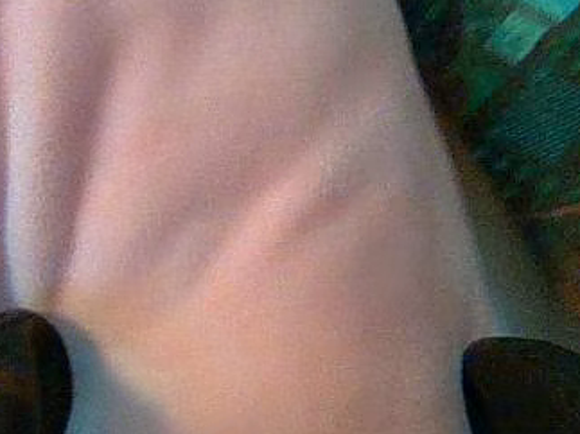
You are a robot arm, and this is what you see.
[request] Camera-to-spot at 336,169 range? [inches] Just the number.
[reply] 3.9
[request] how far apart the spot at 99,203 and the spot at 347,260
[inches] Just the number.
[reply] 1.3
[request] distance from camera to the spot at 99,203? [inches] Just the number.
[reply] 3.7
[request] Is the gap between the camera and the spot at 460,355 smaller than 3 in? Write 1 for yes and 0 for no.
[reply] 0
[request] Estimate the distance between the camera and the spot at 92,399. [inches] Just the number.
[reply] 3.5
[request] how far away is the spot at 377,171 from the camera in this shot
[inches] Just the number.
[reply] 4.0
